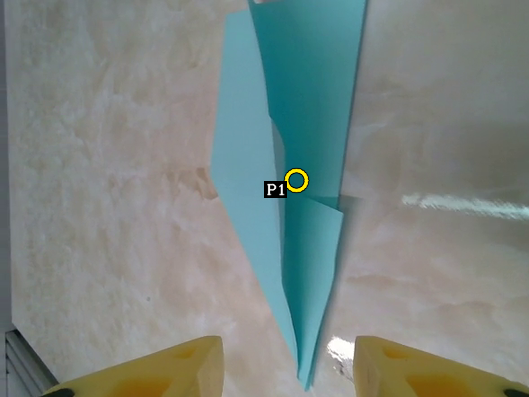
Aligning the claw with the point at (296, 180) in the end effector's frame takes 4 millimeters right and 13 millimeters up.
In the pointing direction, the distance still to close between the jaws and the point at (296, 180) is 99 millimeters.
